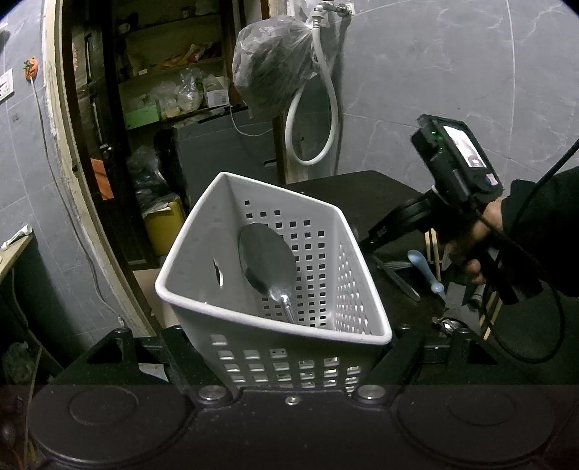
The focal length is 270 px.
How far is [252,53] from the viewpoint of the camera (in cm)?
49.3

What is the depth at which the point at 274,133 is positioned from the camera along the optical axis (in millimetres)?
944

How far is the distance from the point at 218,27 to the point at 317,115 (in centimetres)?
145.6

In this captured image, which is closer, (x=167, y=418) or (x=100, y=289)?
(x=167, y=418)

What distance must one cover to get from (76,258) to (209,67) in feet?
5.19

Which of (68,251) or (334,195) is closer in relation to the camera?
(334,195)

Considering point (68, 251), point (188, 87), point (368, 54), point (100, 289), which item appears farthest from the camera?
point (188, 87)

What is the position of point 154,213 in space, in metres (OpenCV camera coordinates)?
(-0.852, -0.224, 1.500)

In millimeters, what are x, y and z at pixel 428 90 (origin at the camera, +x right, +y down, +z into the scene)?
(268, -319, 422)

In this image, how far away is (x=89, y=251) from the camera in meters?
0.71

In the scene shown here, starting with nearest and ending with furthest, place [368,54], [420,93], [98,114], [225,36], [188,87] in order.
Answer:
[420,93]
[368,54]
[98,114]
[225,36]
[188,87]

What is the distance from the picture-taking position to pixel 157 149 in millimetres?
1566

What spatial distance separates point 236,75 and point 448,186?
0.62 metres

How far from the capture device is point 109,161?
47.70 inches

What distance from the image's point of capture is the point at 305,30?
1.699 ft

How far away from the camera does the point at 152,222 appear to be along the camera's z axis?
1528 millimetres

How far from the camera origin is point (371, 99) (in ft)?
1.95

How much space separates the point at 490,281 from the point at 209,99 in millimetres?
1976

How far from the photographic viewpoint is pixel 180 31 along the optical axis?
130.6 centimetres

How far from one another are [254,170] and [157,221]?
2.570ft

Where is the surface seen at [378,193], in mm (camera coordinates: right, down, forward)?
(181, -121, 552)

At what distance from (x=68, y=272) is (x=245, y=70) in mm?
856

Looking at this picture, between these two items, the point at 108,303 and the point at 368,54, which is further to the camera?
the point at 108,303
